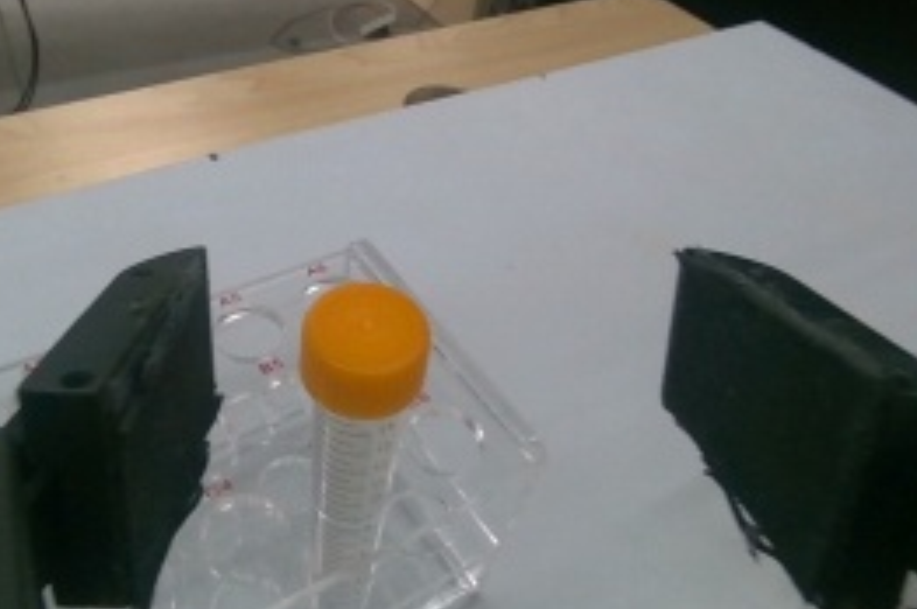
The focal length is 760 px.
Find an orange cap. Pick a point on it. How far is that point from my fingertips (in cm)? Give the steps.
Where the fingertips would meet: at (432, 333), depth ≈ 11.2 cm
Orange cap: at (365, 334), depth ≈ 11.8 cm
Forward = object depth - fingertip depth = 11.8 - 11.2 = 0.6 cm
Right of the fingertips ≈ -1.0 cm
Down from the fingertips ≈ 0.0 cm
Total distance = √(forward² + right² + down²) = √(0.6² + (-1.0)² + 0.0²) = 1.2 cm
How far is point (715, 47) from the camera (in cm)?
47.7
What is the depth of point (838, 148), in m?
0.404
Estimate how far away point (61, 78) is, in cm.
160.2
